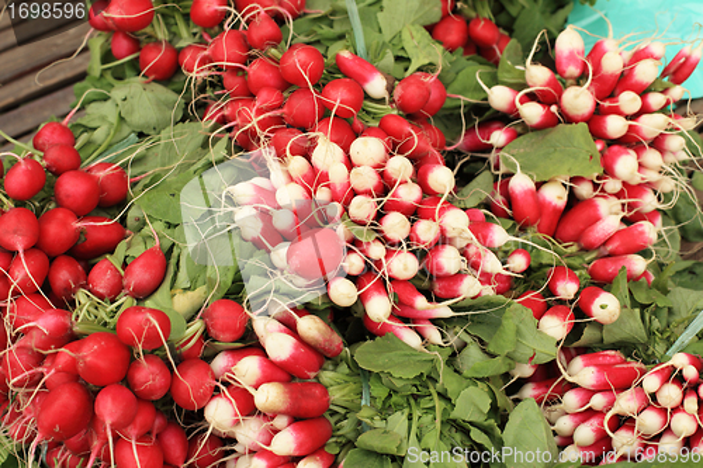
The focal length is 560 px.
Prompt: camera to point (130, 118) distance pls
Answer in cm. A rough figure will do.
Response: 41 centimeters or so.

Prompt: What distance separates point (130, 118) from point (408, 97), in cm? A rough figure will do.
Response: Just about 21 centimeters.

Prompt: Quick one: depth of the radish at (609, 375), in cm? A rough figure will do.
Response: 34 centimeters.

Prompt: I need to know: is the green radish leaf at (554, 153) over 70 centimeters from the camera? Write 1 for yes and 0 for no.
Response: 0

